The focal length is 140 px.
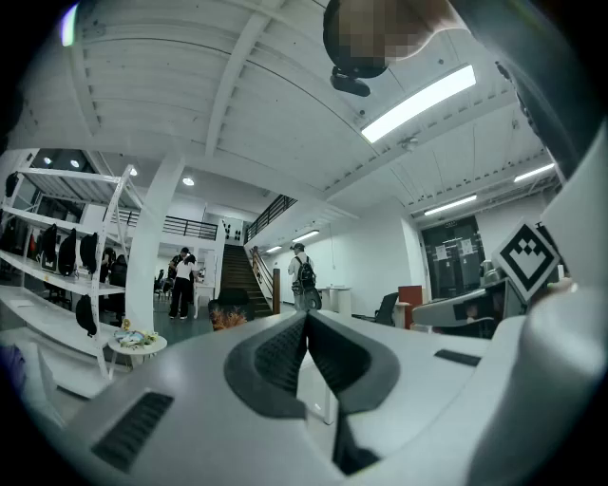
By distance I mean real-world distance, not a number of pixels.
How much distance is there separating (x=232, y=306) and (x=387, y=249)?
284.6cm

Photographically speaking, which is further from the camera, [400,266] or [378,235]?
[378,235]

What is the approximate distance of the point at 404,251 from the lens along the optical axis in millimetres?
2415

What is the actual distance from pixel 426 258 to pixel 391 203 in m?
2.743

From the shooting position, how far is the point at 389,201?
2771 millimetres

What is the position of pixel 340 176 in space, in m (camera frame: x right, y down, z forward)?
(0.571, -1.067, 2.157)

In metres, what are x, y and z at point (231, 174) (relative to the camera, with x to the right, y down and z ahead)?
(-0.987, -0.910, 1.688)

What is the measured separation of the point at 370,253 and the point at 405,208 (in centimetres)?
149.8

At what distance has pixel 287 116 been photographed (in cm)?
120.8

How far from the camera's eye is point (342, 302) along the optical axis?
285.5cm

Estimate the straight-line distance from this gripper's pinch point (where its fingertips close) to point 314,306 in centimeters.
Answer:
248.4

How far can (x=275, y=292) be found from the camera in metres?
3.478

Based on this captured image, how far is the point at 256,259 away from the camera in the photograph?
14.758ft

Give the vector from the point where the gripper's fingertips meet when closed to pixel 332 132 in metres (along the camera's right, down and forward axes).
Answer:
(0.302, -1.325, 1.296)

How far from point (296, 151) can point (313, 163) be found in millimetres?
316

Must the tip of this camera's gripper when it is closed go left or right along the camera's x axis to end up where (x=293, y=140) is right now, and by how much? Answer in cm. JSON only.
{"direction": "left", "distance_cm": 15.5}

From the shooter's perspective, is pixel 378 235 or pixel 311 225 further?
pixel 311 225

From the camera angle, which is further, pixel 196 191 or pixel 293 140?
pixel 196 191

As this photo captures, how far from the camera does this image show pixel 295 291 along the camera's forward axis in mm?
2418

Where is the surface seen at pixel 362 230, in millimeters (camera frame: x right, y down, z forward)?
(1343, -278, 3222)

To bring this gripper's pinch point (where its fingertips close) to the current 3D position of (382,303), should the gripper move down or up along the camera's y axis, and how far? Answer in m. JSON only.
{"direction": "down", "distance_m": 0.762}

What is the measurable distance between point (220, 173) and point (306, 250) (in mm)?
3480

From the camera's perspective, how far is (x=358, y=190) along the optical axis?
2.529 metres

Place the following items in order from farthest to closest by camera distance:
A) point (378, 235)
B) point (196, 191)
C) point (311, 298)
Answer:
point (196, 191)
point (378, 235)
point (311, 298)

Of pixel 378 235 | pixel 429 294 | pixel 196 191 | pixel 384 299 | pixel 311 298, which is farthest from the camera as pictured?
pixel 196 191

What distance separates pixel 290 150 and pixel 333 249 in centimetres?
273.2

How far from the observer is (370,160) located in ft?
5.924
